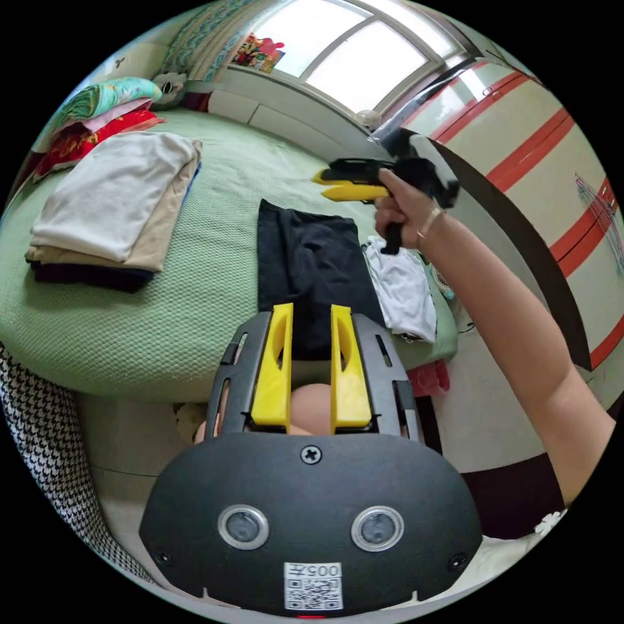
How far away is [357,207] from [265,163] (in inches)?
20.43

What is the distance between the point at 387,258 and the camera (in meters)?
0.541

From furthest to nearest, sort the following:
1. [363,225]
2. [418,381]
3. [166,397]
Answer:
[418,381]
[363,225]
[166,397]

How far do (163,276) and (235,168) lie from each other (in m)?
0.471

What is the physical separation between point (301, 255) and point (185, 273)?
23.8cm

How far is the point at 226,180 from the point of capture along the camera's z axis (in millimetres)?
387

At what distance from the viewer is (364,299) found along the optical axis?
0.438m

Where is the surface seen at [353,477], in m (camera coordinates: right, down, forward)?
(0.012, 0.048, 0.041)

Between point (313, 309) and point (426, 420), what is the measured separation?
5.101ft

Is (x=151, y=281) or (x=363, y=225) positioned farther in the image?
(x=363, y=225)

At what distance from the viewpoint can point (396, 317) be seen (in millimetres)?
463

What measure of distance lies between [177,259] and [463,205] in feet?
5.509

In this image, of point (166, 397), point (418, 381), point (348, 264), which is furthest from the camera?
point (418, 381)

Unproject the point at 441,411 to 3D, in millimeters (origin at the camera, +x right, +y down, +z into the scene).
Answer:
(1018, 759, 1136)

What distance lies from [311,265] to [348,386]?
359 mm

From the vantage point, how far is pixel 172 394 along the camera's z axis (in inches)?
8.43

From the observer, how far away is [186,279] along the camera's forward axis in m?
0.247

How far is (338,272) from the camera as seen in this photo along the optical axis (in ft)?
1.452

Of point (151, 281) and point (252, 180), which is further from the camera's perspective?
point (252, 180)

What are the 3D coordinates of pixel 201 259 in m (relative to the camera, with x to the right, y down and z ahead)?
(-0.196, -0.100, 0.273)

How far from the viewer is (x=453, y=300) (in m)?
1.063

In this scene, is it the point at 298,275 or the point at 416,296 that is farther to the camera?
the point at 416,296

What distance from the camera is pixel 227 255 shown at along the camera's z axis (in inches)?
12.12
